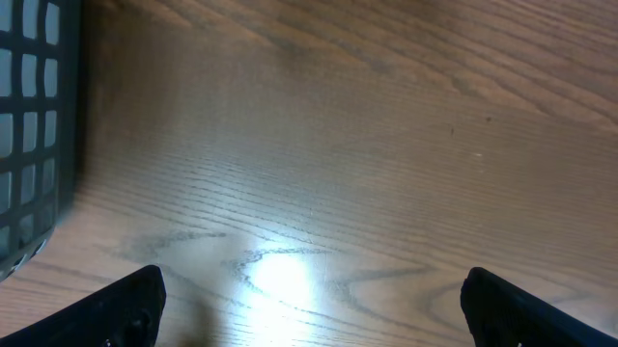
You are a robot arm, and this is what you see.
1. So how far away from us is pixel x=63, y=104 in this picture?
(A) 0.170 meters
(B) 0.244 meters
B
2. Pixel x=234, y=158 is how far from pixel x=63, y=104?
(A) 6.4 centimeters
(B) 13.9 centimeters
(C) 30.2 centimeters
B
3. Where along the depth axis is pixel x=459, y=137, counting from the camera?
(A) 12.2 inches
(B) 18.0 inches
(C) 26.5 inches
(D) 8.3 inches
A
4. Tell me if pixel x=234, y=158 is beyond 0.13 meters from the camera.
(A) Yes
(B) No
A
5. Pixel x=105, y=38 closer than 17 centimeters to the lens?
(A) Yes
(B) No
B
